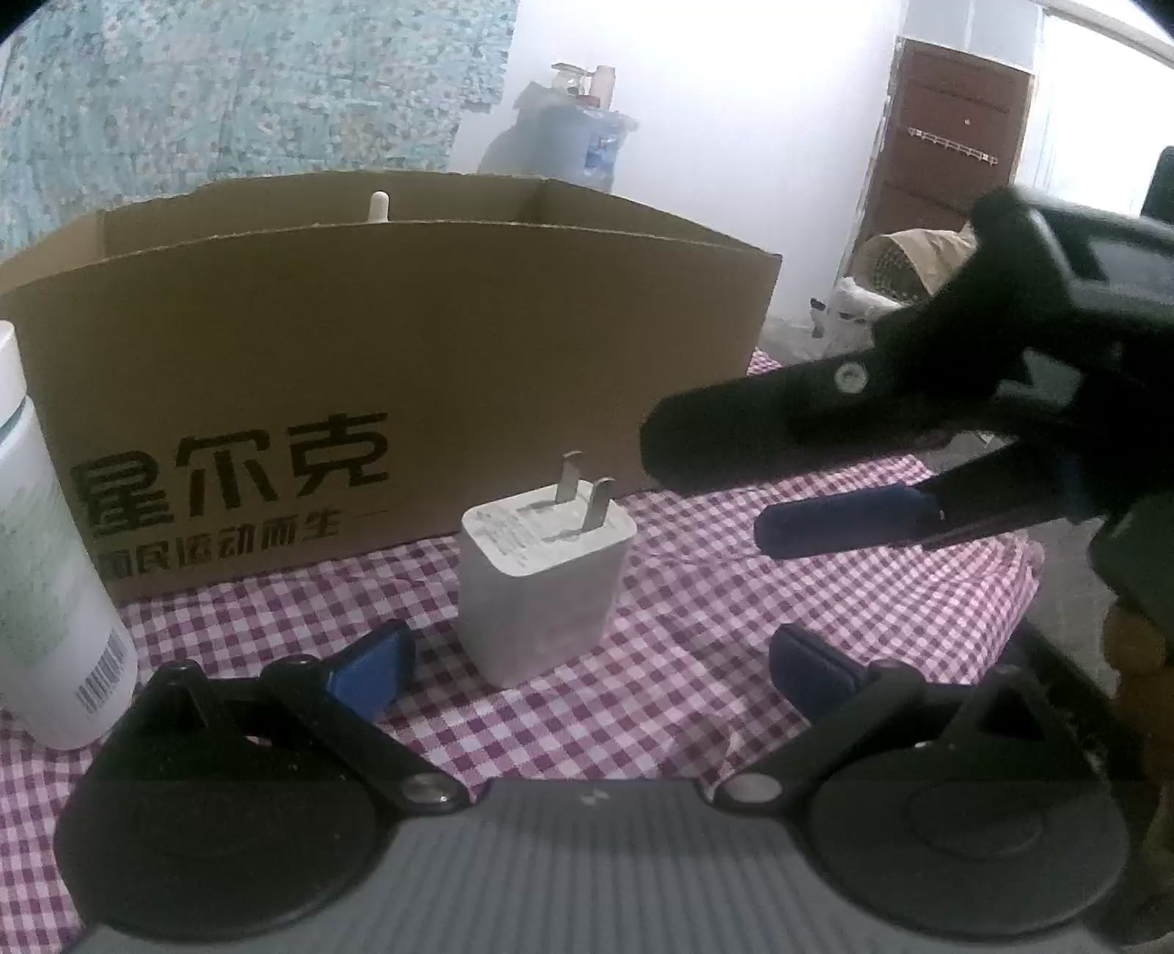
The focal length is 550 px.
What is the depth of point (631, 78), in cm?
138.8
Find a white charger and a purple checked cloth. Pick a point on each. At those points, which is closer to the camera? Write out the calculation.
White charger: pixel (540, 580), depth ~ 13.2 cm
Purple checked cloth: pixel (683, 661), depth ~ 17.6 cm
Compare the depths: 13.2 < 17.6
Closer to the camera: white charger
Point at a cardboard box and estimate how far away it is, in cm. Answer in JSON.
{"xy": [397, 353], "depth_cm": 15.2}
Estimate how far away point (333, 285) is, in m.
0.13
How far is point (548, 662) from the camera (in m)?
0.16
